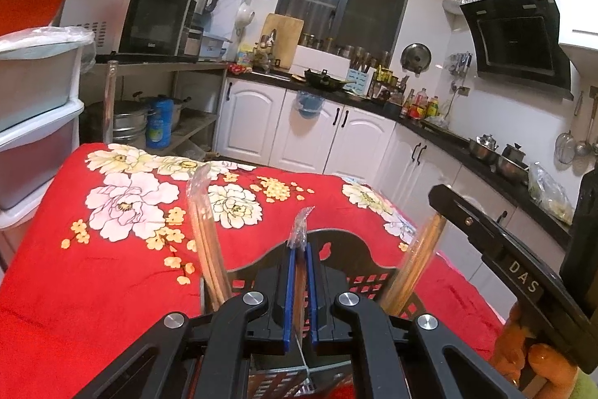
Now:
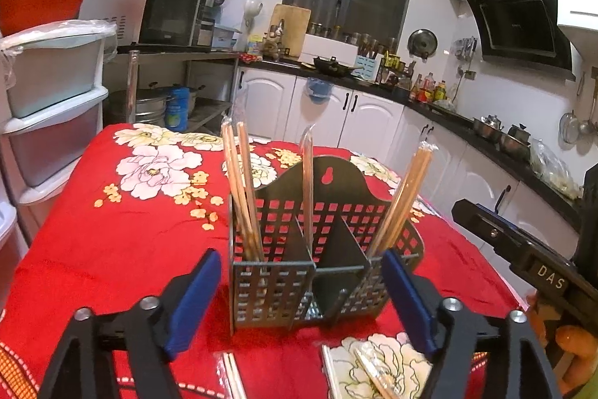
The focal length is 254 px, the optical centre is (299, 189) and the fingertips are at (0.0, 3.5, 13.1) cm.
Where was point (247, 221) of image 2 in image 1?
[219, 293]
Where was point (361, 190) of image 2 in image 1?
[361, 259]
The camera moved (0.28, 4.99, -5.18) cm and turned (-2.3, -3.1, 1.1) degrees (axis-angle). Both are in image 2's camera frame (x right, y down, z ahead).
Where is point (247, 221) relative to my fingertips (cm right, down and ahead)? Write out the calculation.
Same point in image 1: (219, 293)
Lens distortion: too large to triangulate
Depth ≈ 21.3 cm
Right of the camera ≈ -4.5 cm
Down from the camera ≈ 2.8 cm
Offset = (right, down, depth) - fingertips = (-4.5, 2.8, 21.3) - (0.0, 3.5, 13.1) = (-4.5, -0.7, 8.2) cm
Between the fingers? no
